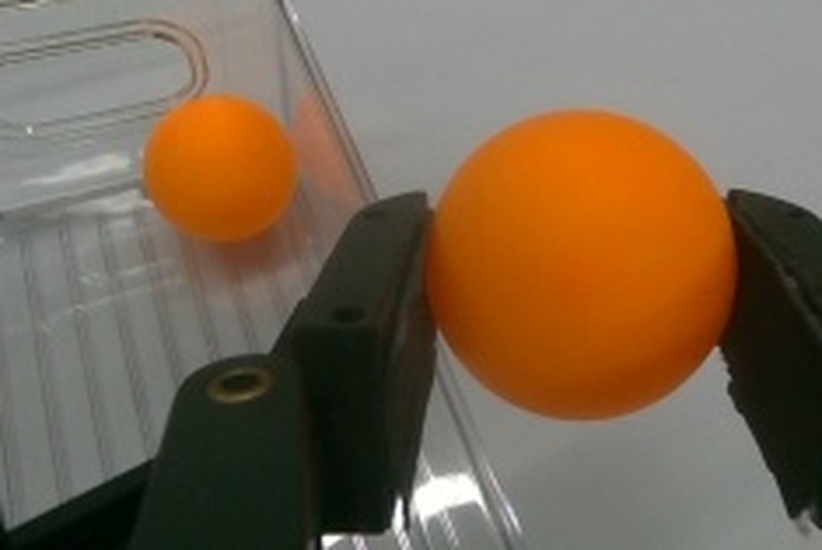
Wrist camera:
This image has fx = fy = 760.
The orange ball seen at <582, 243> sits 0.073 m from the camera.
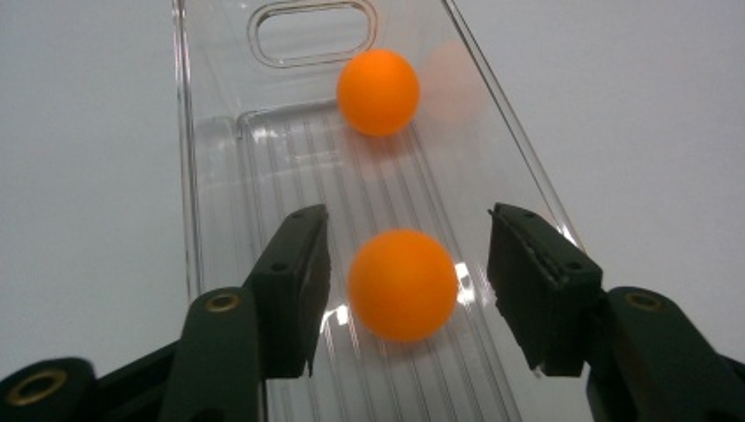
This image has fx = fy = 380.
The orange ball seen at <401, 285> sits 0.132 m from the camera.
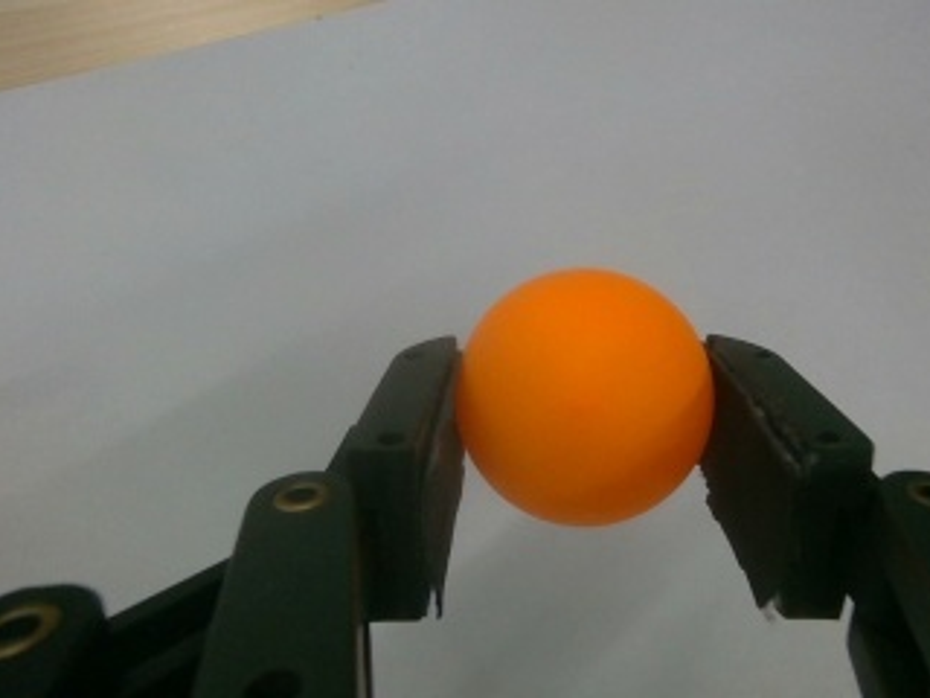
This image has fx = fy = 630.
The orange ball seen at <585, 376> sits 0.073 m from the camera.
